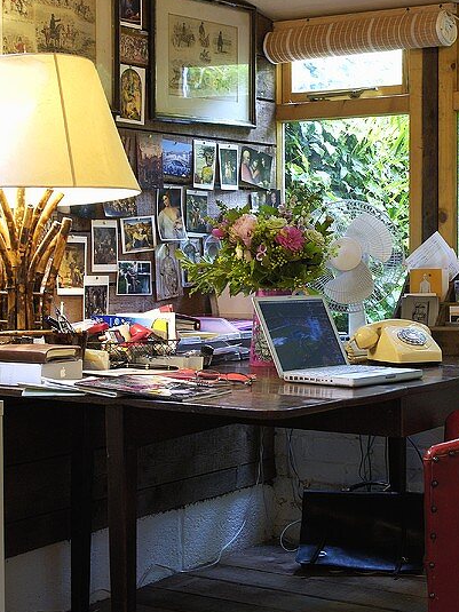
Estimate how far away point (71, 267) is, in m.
3.508
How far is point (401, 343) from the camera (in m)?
3.342
